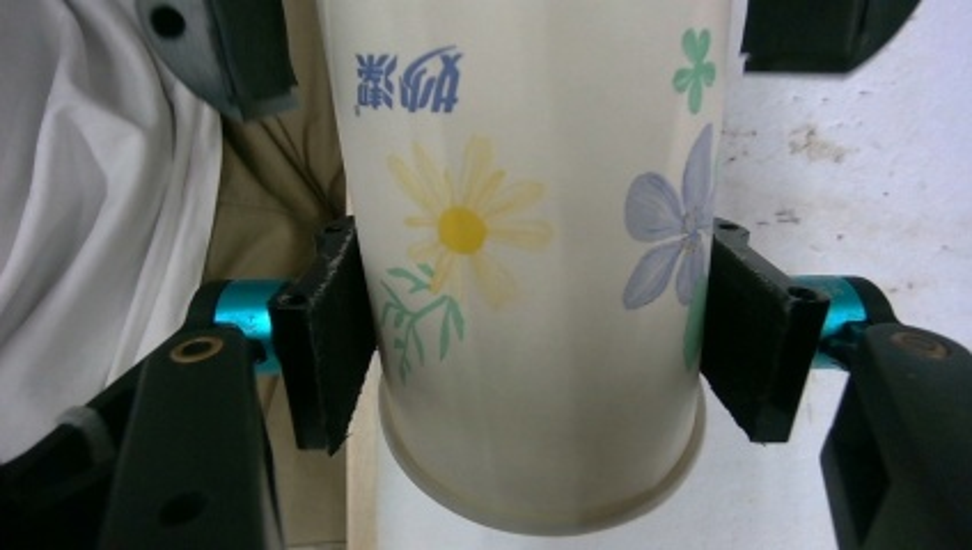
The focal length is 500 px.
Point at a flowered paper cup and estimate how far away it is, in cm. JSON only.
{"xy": [530, 108], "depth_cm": 6.4}
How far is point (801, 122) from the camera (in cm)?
19.6
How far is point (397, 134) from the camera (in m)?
0.070
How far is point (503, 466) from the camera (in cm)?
8.6
